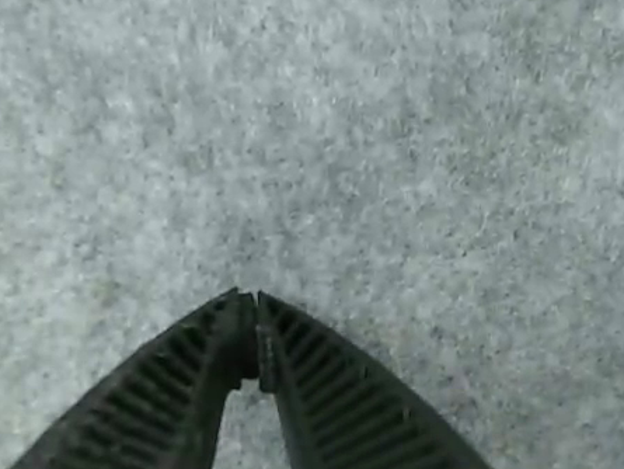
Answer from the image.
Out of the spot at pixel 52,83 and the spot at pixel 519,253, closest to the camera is the spot at pixel 52,83.
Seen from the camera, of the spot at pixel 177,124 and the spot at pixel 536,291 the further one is the spot at pixel 536,291.
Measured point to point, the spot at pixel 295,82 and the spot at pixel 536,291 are 0.070 m apart.
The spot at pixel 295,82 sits 0.123 m from the camera.
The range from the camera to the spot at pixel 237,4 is 0.118 m.
